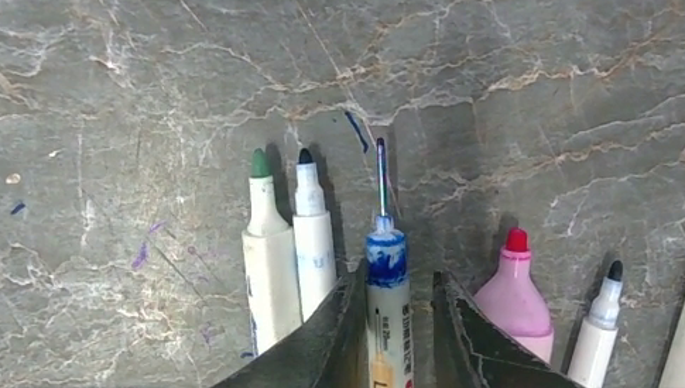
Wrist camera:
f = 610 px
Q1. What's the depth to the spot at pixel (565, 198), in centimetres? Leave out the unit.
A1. 14.8

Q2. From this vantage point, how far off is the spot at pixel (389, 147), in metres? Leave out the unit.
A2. 0.149

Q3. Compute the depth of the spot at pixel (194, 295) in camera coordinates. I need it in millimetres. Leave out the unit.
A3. 160

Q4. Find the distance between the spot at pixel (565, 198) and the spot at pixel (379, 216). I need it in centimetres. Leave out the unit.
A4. 4.7

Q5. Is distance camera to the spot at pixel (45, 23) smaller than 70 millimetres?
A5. No

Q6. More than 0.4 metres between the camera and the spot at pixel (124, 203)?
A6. No

